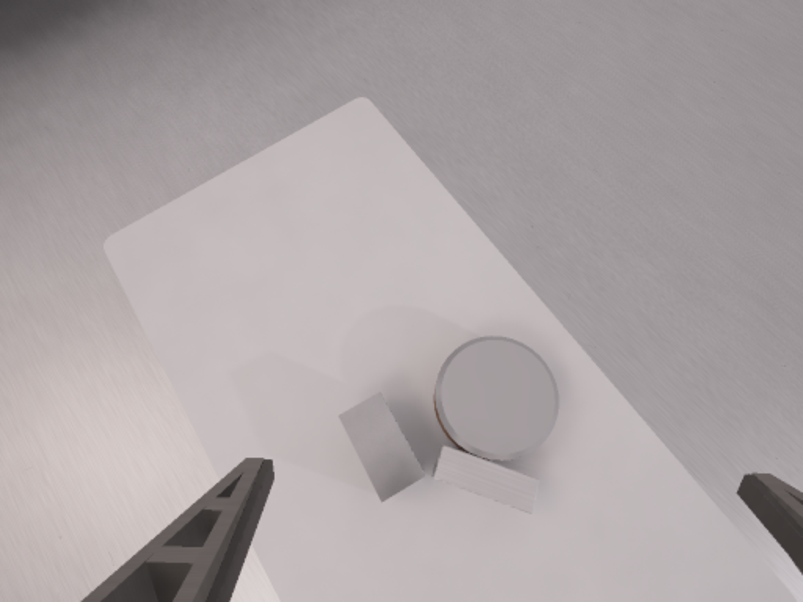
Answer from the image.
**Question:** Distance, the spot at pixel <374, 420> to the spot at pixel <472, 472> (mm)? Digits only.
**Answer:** 73

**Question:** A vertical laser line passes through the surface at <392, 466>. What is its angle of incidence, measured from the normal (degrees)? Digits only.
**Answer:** 0

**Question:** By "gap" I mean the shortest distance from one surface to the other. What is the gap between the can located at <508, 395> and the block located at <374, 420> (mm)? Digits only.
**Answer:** 26

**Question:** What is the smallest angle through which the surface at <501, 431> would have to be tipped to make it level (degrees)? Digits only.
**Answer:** 0

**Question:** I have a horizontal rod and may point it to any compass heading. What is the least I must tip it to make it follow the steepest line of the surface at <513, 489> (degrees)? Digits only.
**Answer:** 0

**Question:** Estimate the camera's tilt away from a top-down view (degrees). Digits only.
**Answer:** 20

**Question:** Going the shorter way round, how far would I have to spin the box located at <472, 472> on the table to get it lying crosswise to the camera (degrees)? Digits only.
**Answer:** 19

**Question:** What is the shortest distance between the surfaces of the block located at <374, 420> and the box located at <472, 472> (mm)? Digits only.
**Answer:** 5

